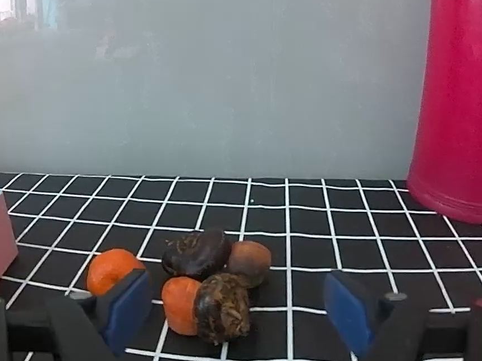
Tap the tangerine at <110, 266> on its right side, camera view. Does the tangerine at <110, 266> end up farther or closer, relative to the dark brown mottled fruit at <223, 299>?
farther
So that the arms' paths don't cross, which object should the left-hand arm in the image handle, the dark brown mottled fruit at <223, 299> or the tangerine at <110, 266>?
the tangerine
